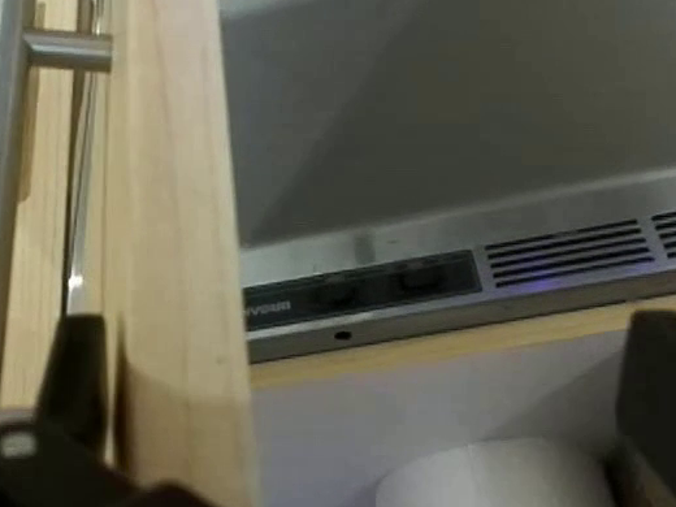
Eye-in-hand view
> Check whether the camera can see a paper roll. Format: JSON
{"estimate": true}
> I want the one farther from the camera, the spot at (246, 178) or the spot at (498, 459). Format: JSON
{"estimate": "spot at (498, 459)"}
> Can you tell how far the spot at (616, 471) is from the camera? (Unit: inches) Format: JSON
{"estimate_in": 25.9}
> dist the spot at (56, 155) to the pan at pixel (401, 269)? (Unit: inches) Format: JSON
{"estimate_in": null}
